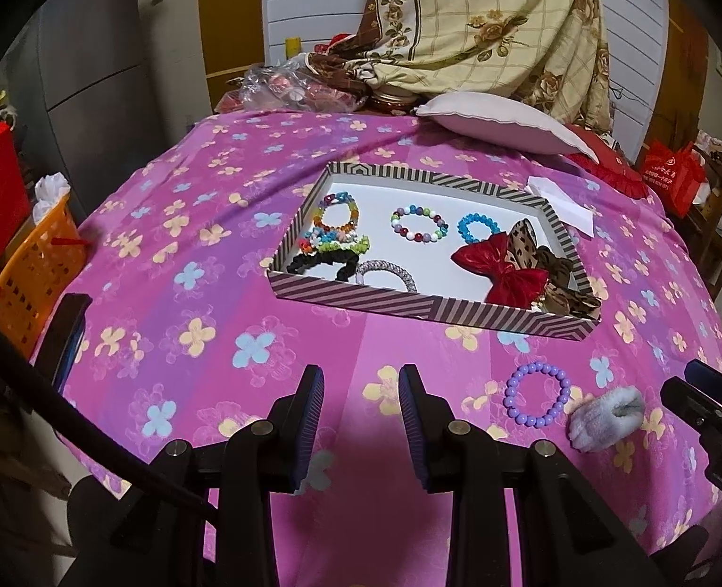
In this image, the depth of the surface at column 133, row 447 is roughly 0.167 meters.
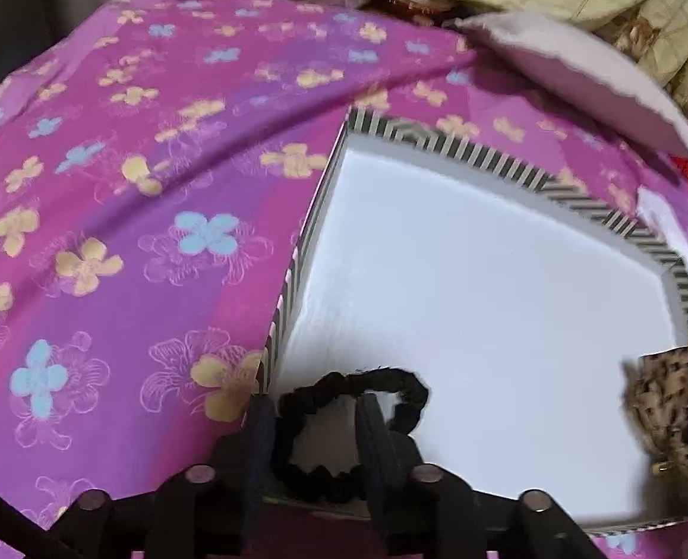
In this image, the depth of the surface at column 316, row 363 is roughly 0.166 meters.
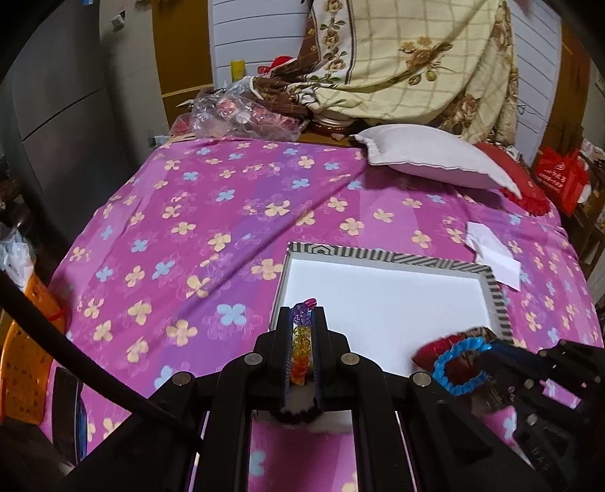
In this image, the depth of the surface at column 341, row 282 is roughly 0.316 meters.
